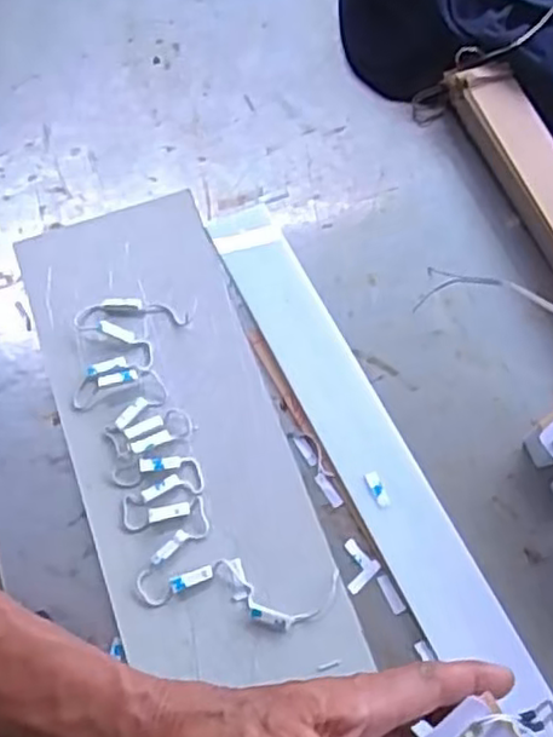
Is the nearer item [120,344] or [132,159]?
[120,344]

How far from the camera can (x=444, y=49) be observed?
62.8 cm

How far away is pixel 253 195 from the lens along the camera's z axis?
0.619 metres

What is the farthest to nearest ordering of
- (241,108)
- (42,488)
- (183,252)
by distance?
(241,108)
(183,252)
(42,488)

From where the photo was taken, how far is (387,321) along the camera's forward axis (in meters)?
0.579

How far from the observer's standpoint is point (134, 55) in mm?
679

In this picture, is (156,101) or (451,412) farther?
(156,101)

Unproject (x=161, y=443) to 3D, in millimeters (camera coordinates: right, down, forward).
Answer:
(-76, 50, 535)

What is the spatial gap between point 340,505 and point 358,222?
0.222m

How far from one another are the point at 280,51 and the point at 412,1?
119 millimetres

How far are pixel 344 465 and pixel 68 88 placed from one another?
39.5 centimetres

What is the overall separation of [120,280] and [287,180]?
0.498 feet

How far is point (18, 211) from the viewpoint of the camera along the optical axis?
2.058 feet

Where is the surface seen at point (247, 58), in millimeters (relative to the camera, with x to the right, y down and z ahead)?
(-24, -262, 680)

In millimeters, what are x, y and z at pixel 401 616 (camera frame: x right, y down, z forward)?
(78, 155, 494)

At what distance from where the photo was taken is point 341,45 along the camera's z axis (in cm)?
68.5

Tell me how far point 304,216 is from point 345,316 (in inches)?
3.64

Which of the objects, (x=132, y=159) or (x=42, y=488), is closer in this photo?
(x=42, y=488)

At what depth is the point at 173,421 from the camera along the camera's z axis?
0.544 meters

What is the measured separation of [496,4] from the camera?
0.634m

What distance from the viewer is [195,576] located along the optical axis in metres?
0.502

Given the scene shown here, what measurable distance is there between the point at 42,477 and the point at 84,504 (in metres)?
0.036

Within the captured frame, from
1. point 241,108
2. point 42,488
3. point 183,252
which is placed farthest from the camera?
point 241,108
